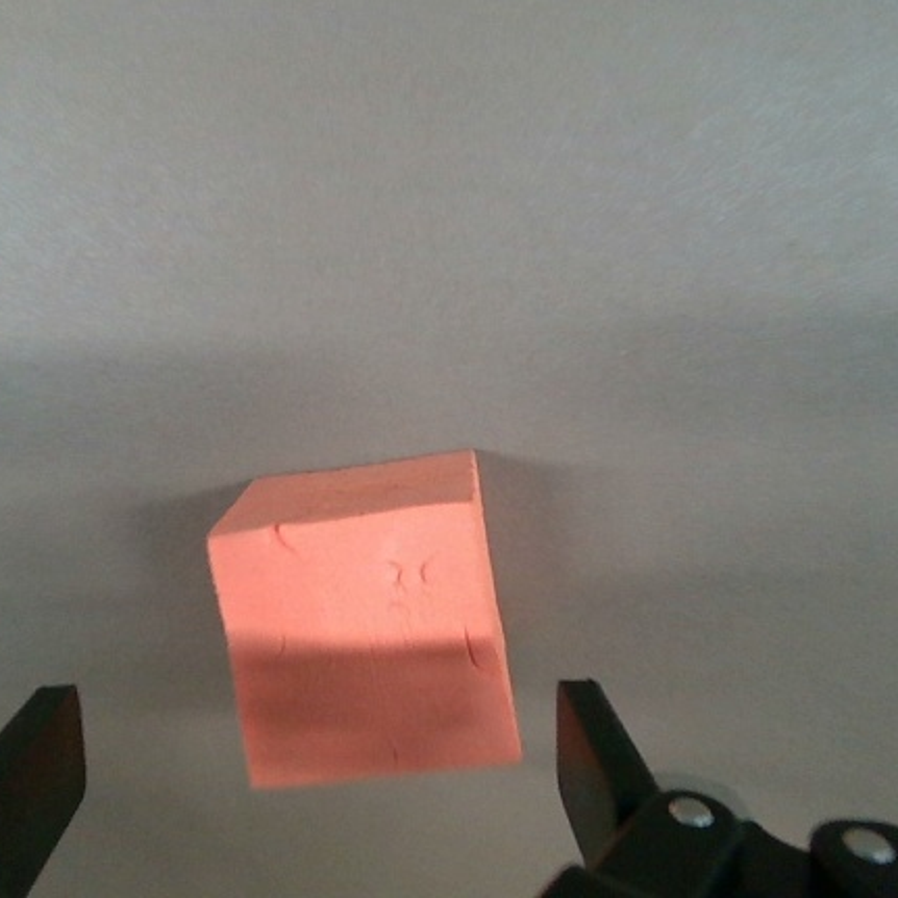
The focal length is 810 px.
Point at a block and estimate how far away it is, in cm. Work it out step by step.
Pixel: (353, 576)
Edges: (229, 644), (496, 603)
Size in pixels = √((496 - 229)² + (644 - 603)²) = 270 px
Actual size ≈ 5.7 cm
Distance from the camera = focal length · actual size / size in pixels = 810 · 5.7 / 270 = 17.1 cm
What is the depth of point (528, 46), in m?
0.205
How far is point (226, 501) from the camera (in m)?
0.227
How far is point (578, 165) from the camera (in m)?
0.208
